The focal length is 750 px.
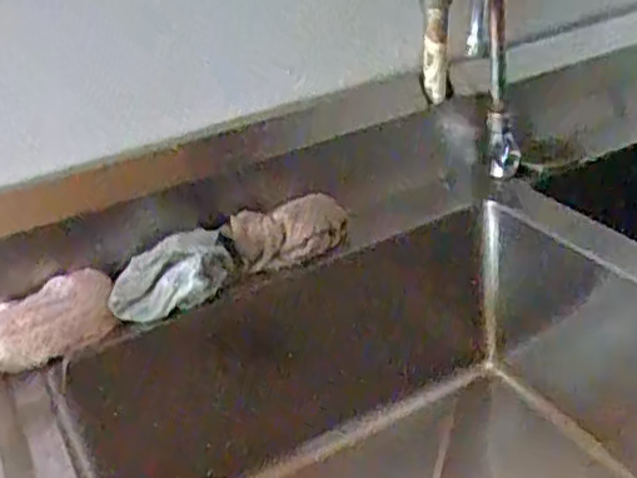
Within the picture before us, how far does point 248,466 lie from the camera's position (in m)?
0.831

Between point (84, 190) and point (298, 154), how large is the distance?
0.215 metres

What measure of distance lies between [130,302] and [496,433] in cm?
43.7

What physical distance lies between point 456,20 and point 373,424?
458 mm

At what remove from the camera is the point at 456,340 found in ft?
3.038

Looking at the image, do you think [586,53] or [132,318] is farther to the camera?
[586,53]

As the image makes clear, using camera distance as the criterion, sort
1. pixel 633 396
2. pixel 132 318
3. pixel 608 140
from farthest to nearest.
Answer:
1. pixel 608 140
2. pixel 633 396
3. pixel 132 318

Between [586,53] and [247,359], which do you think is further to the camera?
[586,53]

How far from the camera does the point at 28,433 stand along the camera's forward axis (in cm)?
59.1

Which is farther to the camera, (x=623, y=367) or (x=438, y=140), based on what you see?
(x=438, y=140)

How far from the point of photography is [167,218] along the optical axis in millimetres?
779

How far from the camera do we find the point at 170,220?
78.1 centimetres

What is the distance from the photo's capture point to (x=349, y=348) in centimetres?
88.8

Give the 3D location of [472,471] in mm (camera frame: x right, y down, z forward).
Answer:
(172, 260, 838)

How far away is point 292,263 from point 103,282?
185 millimetres

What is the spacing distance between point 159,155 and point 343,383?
327 millimetres

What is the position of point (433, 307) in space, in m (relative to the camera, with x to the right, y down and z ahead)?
(0.141, 0.083, 0.917)

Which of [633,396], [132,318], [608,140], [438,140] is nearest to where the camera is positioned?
[132,318]

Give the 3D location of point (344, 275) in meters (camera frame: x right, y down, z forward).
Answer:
(0.029, 0.041, 0.842)

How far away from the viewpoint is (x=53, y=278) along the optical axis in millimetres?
718

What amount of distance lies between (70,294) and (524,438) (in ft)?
1.696

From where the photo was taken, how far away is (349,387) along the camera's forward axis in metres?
0.861

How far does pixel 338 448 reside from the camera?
858 millimetres
